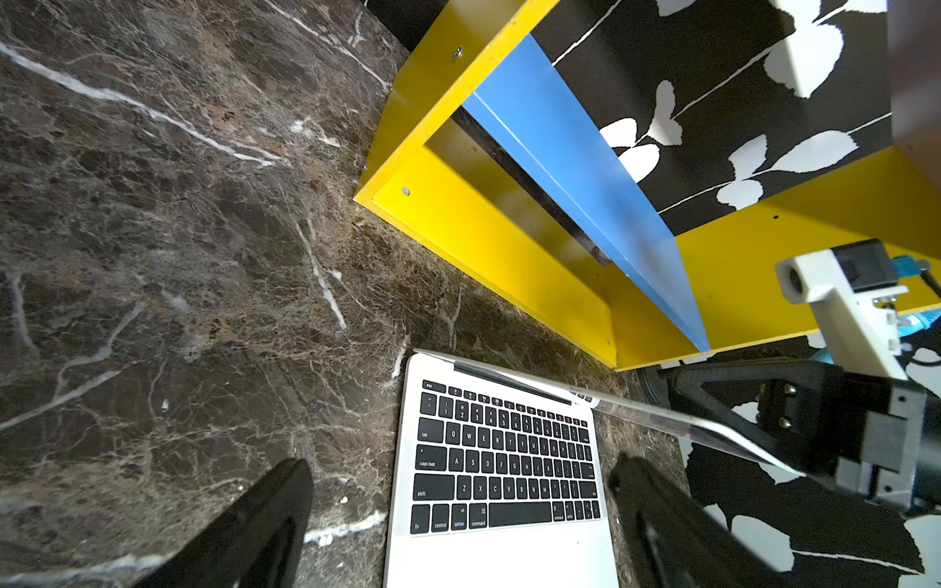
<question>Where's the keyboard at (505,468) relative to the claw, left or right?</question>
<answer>Relative to the end effector, the keyboard falls on the right.</answer>
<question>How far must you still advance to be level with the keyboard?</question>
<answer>The axial distance from the jaws to the keyboard is 14.2 centimeters.</answer>
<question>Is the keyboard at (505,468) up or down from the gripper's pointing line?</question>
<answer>In the gripper frame, the vertical direction toward the keyboard at (505,468) is down.</answer>
